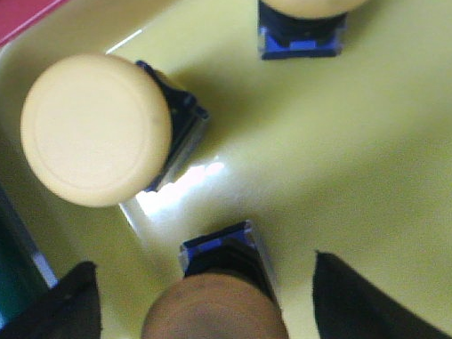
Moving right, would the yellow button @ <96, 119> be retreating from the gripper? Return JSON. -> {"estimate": false}
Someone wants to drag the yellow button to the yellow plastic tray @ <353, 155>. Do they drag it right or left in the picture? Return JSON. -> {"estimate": "right"}
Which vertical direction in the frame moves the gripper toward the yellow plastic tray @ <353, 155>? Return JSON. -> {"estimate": "up"}
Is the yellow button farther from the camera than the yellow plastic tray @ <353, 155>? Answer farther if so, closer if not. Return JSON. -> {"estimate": "closer"}
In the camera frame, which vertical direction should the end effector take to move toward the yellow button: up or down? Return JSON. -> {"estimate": "up"}
